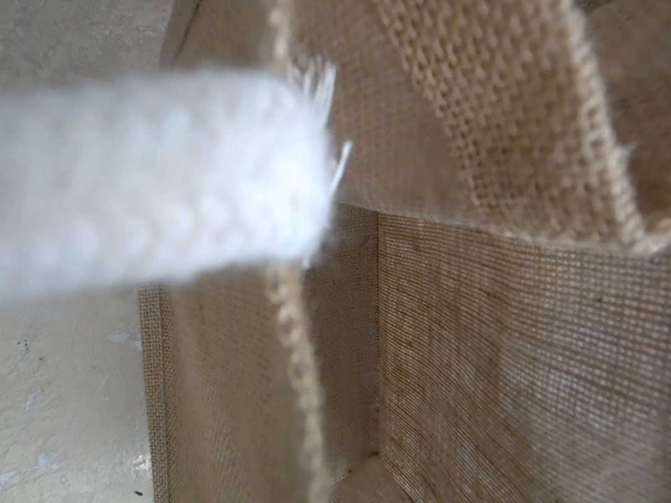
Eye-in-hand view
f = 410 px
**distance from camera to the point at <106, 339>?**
25.0 centimetres

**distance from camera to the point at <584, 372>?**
12.8 centimetres

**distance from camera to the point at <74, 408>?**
24.7 centimetres

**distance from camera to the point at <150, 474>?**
26.5 centimetres

